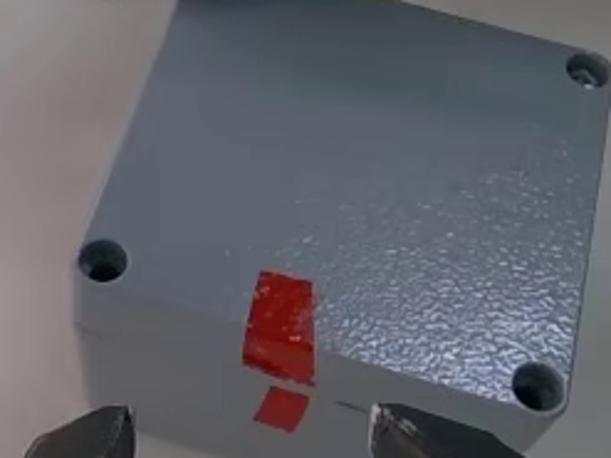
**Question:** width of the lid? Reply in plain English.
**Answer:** Looks like 76 mm.

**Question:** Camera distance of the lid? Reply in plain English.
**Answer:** Maybe 161 mm.

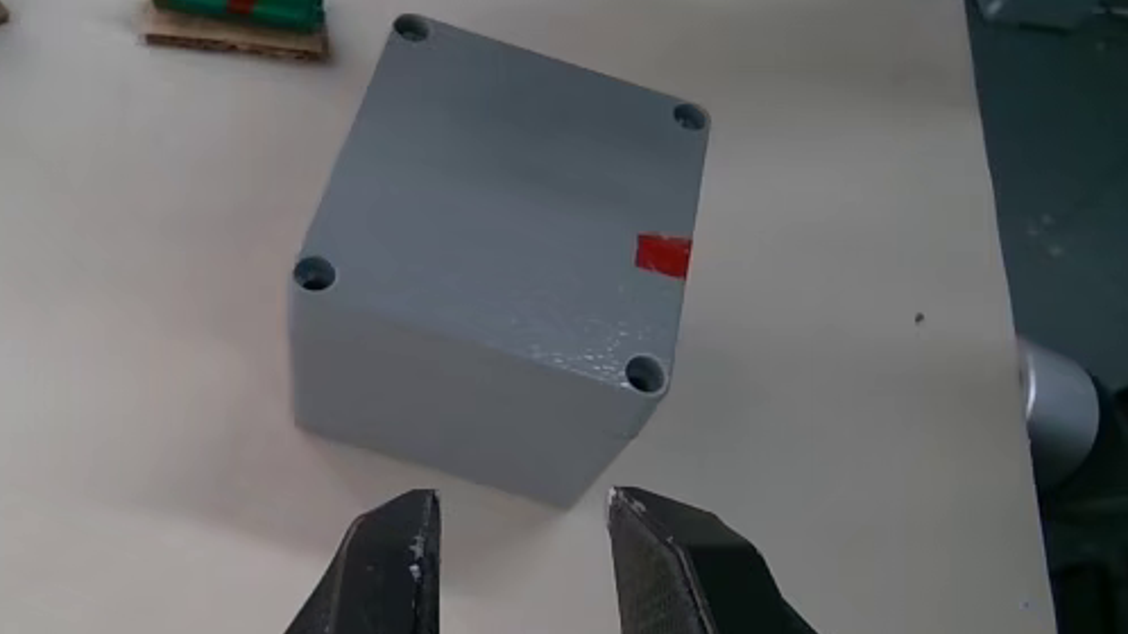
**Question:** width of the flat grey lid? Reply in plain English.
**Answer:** Looks like 68 mm.

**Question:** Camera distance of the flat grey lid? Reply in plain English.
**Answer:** Maybe 179 mm.

